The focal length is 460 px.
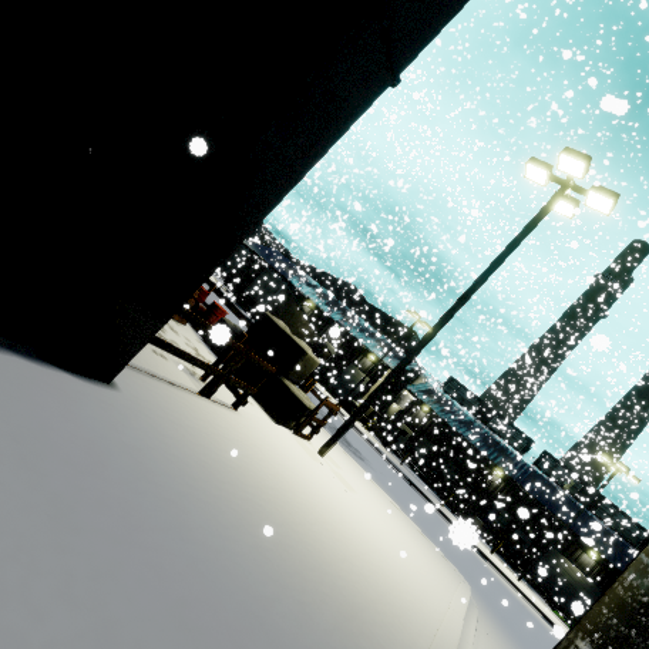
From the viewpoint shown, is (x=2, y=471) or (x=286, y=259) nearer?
(x=2, y=471)

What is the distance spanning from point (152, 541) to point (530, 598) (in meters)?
29.0

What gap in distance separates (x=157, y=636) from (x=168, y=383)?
4.53m

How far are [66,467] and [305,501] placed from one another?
15.9 ft

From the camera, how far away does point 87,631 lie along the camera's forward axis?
2.35 meters

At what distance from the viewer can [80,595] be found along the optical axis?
249 centimetres

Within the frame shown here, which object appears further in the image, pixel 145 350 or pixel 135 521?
pixel 145 350

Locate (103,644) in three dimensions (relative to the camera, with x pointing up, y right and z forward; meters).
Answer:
(-1.70, -1.18, 2.37)

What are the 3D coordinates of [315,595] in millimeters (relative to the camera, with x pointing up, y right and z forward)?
(-2875, -118, 4871)

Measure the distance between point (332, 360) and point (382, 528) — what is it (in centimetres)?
3942

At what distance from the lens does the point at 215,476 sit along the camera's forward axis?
5.38m

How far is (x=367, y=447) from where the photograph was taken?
28932 millimetres

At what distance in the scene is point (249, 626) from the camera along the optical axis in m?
3.52

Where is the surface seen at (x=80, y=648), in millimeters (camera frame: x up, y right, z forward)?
(-1629, -1233, 2234)

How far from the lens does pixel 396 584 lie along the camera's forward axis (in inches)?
304

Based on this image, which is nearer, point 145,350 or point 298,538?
point 298,538

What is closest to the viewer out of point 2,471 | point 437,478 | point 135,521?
point 2,471

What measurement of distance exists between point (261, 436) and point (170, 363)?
2228 mm

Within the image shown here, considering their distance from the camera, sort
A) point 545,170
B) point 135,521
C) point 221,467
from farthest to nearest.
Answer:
point 545,170, point 221,467, point 135,521

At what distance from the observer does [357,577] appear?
21.2 feet

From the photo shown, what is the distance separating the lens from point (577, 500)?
46.4m

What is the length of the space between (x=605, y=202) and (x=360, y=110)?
374 inches

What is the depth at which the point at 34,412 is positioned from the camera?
3527 millimetres
